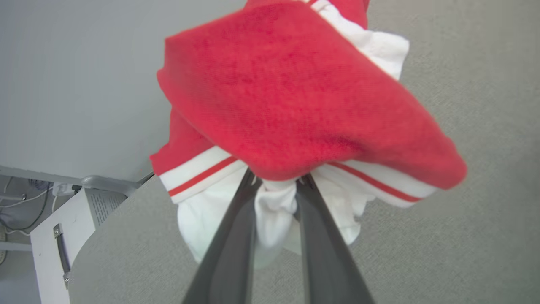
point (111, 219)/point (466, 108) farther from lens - point (111, 219)
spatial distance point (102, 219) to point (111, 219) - 34 centimeters
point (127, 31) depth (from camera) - 33 centimeters
